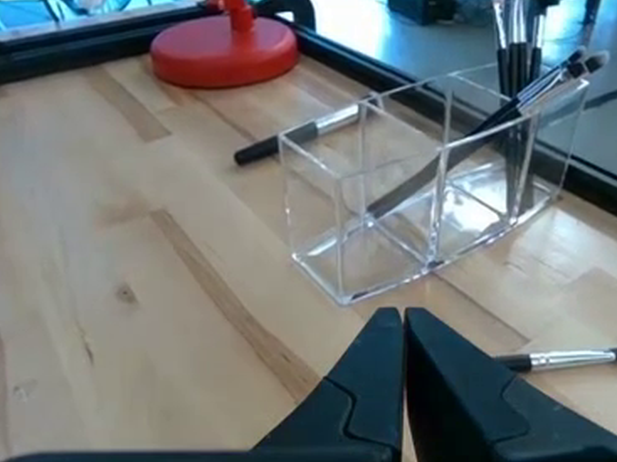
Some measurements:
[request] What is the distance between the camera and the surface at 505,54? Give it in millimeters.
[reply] about 335 millimeters
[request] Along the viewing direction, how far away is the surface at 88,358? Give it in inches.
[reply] about 10.7 inches
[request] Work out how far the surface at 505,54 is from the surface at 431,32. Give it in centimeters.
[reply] about 312.8 centimeters
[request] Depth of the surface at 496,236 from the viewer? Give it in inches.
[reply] about 12.8 inches
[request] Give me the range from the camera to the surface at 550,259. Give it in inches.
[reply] about 12.0 inches
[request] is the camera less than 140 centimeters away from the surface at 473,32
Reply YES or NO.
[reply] NO
